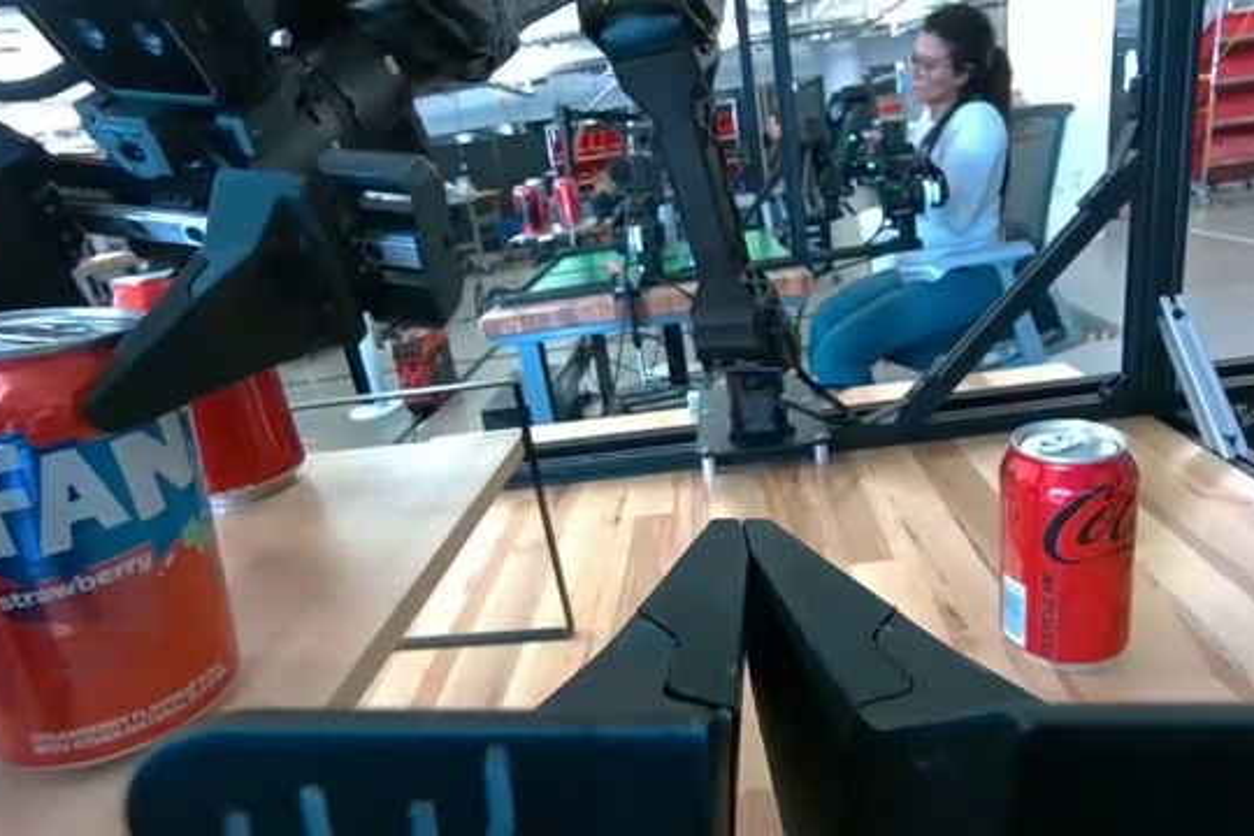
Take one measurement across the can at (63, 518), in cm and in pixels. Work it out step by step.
True size ≈ 12.6 cm
Edge pixels: (23, 312), (111, 756)
Size in the image = sqrt((111 - 23)^2 + (756 - 312)^2) = 453 px
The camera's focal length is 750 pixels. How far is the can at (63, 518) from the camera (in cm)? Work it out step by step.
Distance from the camera = focal length * true size / size in the image = 750 * 12.6 / 453 = 20.9 cm
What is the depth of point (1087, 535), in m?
0.372
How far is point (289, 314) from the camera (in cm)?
22.6
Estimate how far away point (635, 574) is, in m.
0.565
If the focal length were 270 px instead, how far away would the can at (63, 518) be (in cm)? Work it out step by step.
Distance from the camera = focal length * true size / size in the image = 270 * 12.6 / 453 = 7.5 cm
